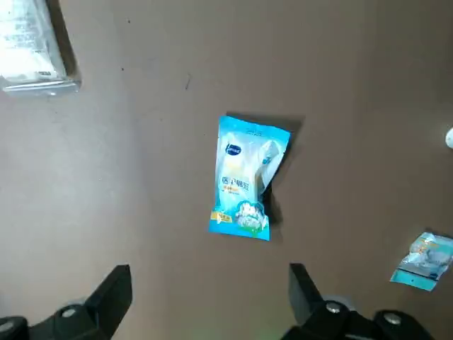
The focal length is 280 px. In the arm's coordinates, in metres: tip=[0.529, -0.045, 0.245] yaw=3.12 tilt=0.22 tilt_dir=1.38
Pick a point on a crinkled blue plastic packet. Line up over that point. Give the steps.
Crinkled blue plastic packet: pixel (250, 148)
Spot straight below the gripper: (228, 154)
Error right in the picture ≈ 0.030 m
Error up in the picture ≈ 0.011 m
Picture right, in the arm's axes = (cos(yaw), sin(yaw)) = (cos(3.12), sin(3.12)) = (-1.000, 0.022)
Picture up, in the arm's axes = (-sin(yaw), cos(yaw)) = (-0.022, -1.000)
Move = error right · picture right + error up · picture up = 0.030 · (-1.000, 0.022) + 0.011 · (-0.022, -1.000) = (-0.030, -0.010) m
New position = tip + move = (0.529, -0.045) + (-0.030, -0.010) = (0.499, -0.055) m
Distance to move = √((-0.030)² + (-0.010)²) = 0.032 m
Already lined up (within 0.02 m)? 0.032 ≥ 0.02, so no
